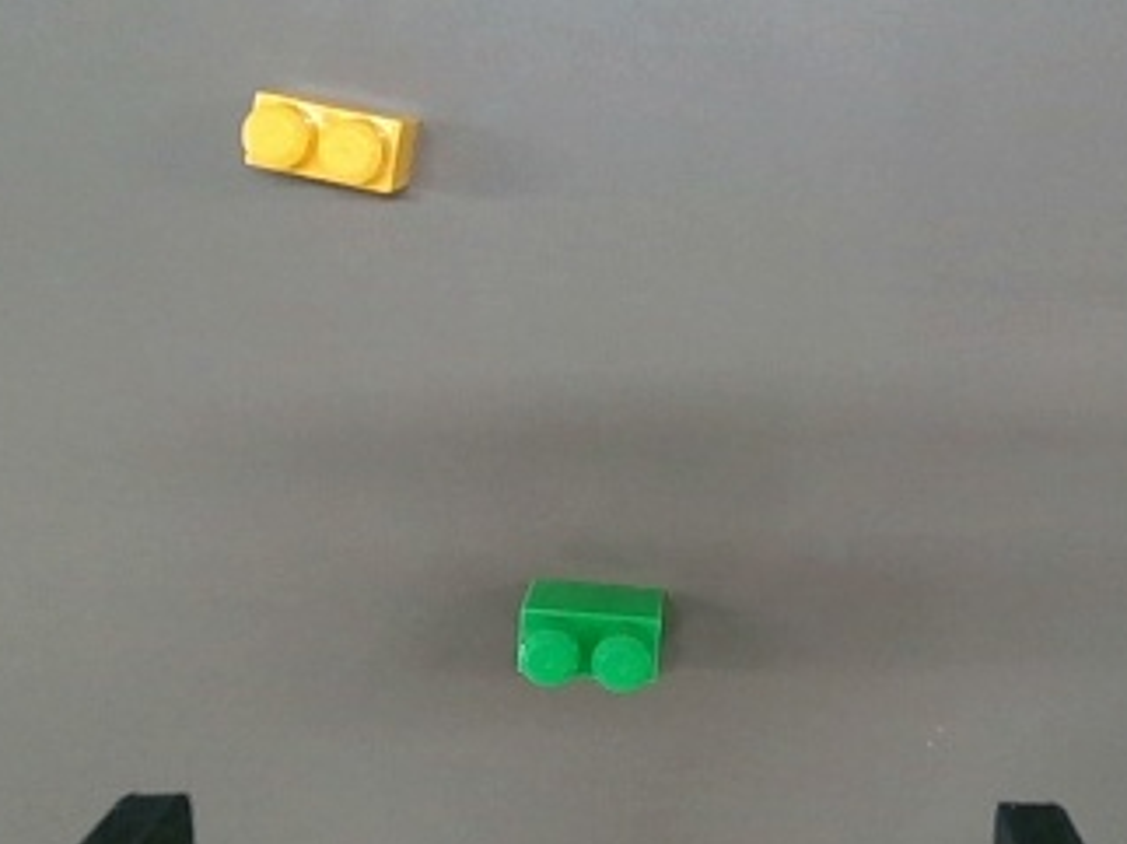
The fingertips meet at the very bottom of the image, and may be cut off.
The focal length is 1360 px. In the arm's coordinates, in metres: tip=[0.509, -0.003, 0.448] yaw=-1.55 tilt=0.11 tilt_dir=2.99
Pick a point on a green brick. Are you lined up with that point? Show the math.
Green brick: pixel (579, 628)
Spot straight below the gripper: (682, 258)
Gap right in the picture ≈ -0.048 m
Gap up in the picture ≈ -0.156 m
Picture right, in the arm's axes = (cos(yaw), sin(yaw)) = (cos(-1.55), sin(-1.55)) = (0.021, -1.000)
Picture up, in the arm's axes = (-sin(yaw), cos(yaw)) = (1.000, 0.021)
Move = gap right * picture right + gap up * picture up = -0.048 * (0.021, -1.000) + (-0.156) * (1.000, 0.021) = (-0.157, 0.045) m
Goal = tip + move = (0.509, -0.003) + (-0.157, 0.045) = (0.352, 0.042) m
Distance to move = sqrt((-0.157)^2 + 0.045^2) = 0.163 m
Lined up (within 0.02 m)? 0.163 >= 0.02, so no
